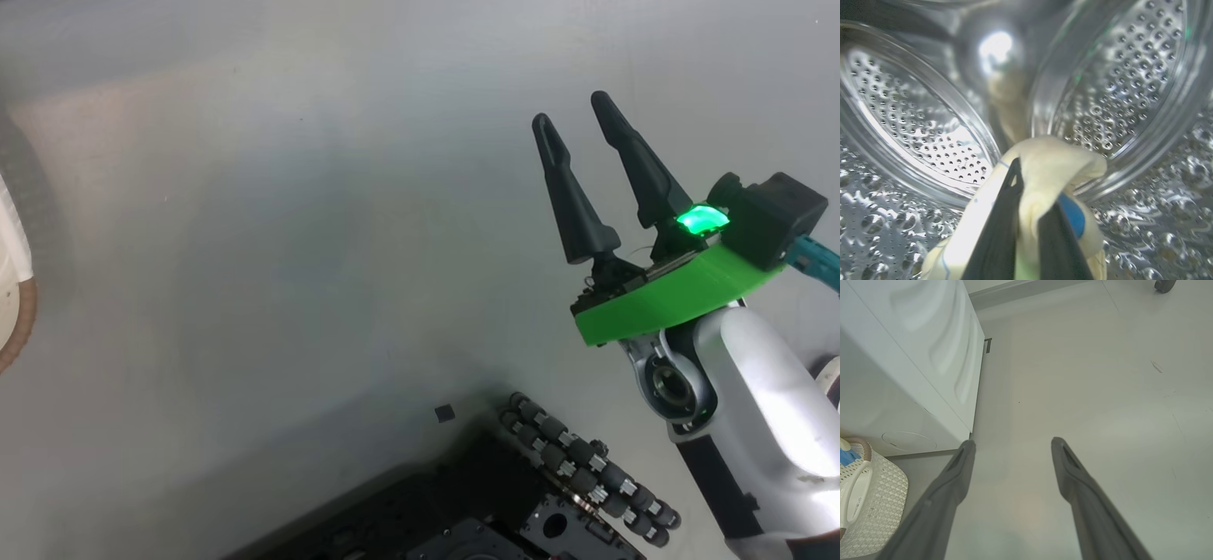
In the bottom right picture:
How far does the cream basket seen at x=882, y=482 sit from the open grey floor seen at x=1115, y=397? Use millimeters. Leave out the unit.

538

closer one? the white washing machine seen at x=882, y=358 / the cream basket seen at x=882, y=482

white washing machine

Which is closer to the camera if you compare the point at x=1200, y=448 and the open grey floor seen at x=1115, y=397?

point at x=1200, y=448

Please report the distance between the lens and the point at x=1135, y=463. Use millimeters. Leave out the unit.

378

i need the depth for the point at x=878, y=468
Use millimeters. Leave out the unit.

354

Tell me which of the point at x=1089, y=289 and the point at x=1034, y=434 is more distant from the lens.

point at x=1089, y=289

Please report the distance between the lens and the point at x=1134, y=309. Use millimeters. Leave out the unit.

620

